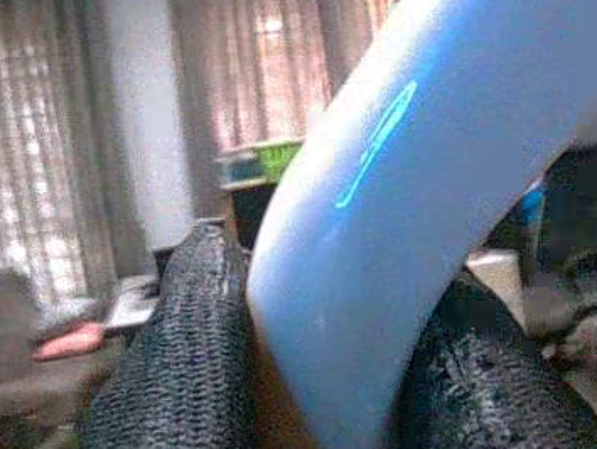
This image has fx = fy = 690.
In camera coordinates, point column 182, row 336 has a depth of 67 millimetres.
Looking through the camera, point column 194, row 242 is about 85 millimetres away.
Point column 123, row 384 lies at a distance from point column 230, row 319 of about 13 millimetres.
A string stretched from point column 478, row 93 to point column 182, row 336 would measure 38 millimetres.
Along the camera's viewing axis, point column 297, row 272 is 69 millimetres out.
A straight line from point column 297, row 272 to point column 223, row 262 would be 14 millimetres long.
